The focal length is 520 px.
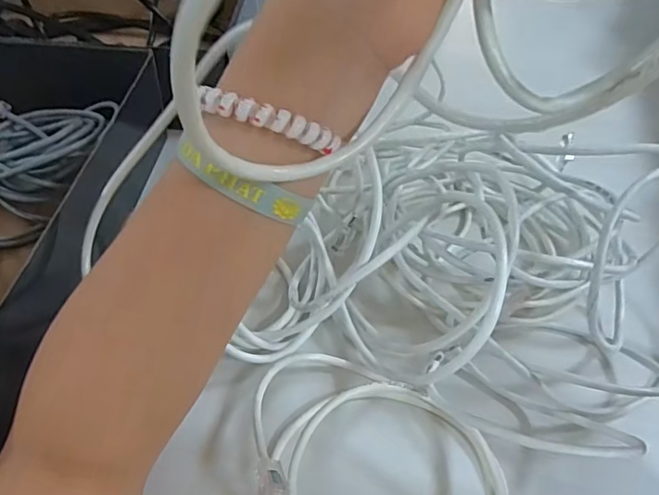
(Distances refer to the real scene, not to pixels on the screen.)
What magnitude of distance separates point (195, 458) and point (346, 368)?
11.0 centimetres

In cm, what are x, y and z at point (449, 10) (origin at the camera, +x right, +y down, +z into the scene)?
(3.9, -7.8, 19.8)

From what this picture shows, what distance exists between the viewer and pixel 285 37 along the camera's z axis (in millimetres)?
179

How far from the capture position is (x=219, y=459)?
0.929 feet

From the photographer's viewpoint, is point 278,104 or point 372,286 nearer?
point 278,104

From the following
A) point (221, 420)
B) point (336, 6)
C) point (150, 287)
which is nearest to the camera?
point (336, 6)

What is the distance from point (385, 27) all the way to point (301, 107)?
0.117ft

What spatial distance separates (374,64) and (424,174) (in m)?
0.170

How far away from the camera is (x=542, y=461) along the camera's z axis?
0.298 meters

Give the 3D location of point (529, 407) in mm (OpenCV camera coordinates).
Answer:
(121, 99, 319)

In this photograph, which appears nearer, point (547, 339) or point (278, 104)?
point (278, 104)

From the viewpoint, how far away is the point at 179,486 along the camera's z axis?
0.263m

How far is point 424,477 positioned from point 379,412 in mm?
46

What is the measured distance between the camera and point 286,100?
0.187 meters

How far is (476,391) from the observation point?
327 millimetres

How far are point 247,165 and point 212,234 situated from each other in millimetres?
35

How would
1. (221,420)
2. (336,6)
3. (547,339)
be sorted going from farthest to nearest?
(547,339), (221,420), (336,6)

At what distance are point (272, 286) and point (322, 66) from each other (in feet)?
0.715

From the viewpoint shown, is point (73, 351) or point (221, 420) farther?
point (221, 420)

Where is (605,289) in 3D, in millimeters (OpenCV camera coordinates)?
(188, 33, 377)

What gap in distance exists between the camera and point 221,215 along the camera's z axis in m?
0.195

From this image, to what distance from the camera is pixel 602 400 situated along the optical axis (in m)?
0.329

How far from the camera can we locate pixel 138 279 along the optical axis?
0.197 meters
